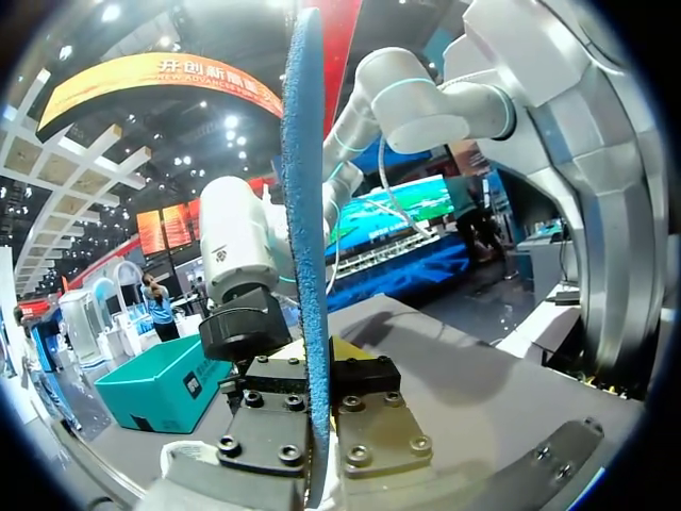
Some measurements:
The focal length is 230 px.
<question>What is the depth value of pixel (159, 350)?</question>
<answer>0.59 metres</answer>
<question>What is the depth value of pixel (469, 283)?</question>
<answer>2.48 metres</answer>
<question>What is the depth value of pixel (296, 380)?</question>
<answer>0.07 metres</answer>
<question>What is the depth value of pixel (179, 409)?</question>
<answer>0.29 metres</answer>
<question>What is the depth value of pixel (399, 272)?</question>
<answer>2.49 metres</answer>
